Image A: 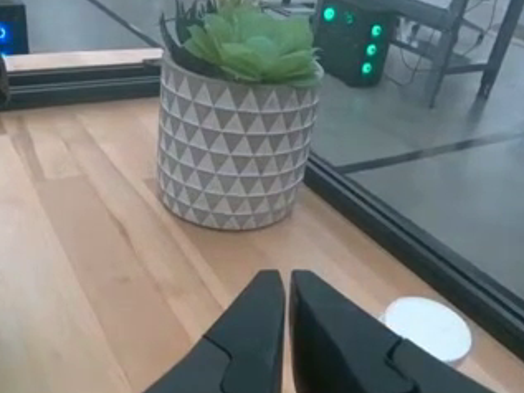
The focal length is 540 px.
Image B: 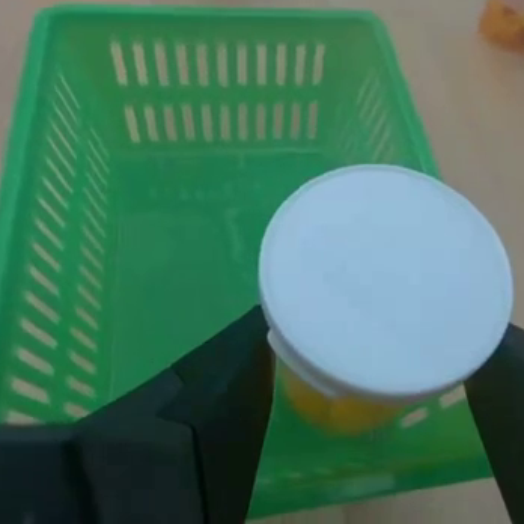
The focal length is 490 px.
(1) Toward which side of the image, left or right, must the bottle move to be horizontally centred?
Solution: left
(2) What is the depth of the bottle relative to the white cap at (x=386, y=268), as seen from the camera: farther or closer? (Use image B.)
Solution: farther
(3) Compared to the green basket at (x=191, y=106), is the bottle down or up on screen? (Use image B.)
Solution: up
